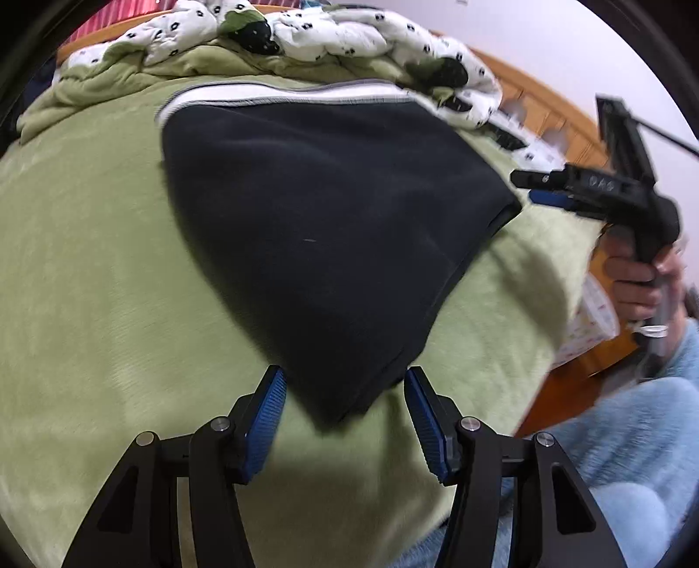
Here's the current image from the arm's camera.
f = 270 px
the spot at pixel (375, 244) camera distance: 143 millimetres
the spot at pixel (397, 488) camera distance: 111 millimetres
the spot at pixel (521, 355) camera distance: 188 millimetres
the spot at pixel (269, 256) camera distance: 125 millimetres
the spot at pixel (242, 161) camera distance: 138 millimetres
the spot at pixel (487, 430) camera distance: 69 millimetres
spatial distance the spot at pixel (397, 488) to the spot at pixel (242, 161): 202 millimetres
